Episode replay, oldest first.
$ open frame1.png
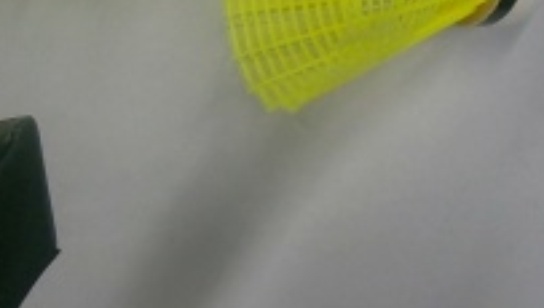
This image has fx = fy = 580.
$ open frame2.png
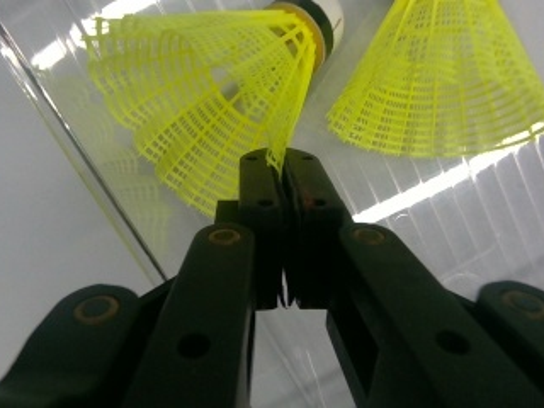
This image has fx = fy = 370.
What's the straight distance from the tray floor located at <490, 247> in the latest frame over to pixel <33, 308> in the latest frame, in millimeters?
230
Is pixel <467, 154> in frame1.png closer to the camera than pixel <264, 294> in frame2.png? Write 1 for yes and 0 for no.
0
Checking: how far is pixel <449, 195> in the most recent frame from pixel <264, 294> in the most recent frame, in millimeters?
134
